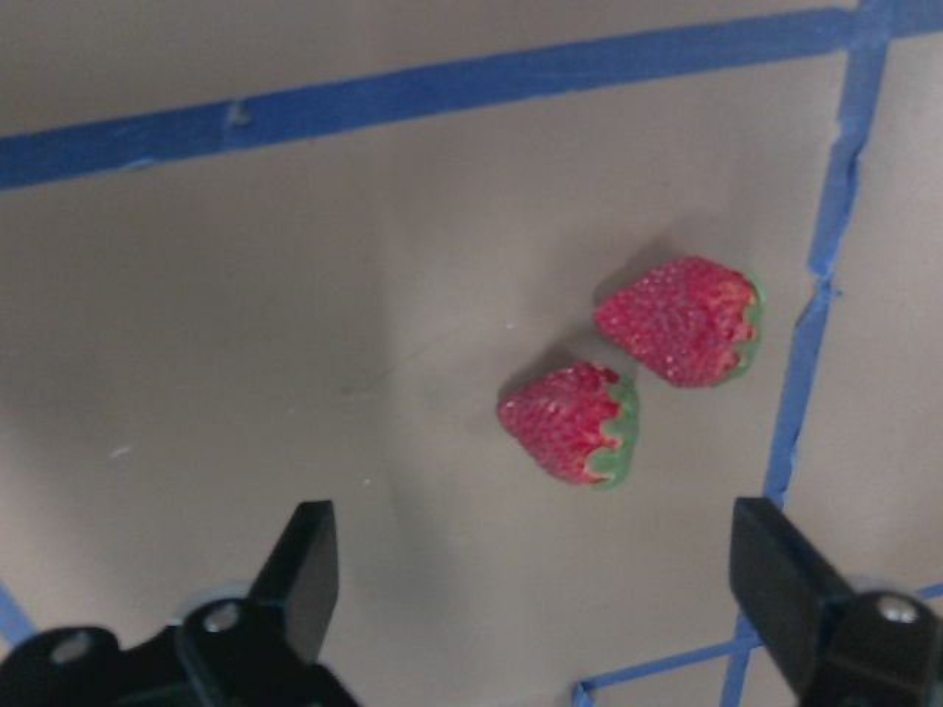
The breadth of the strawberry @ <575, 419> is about 3.6 cm.
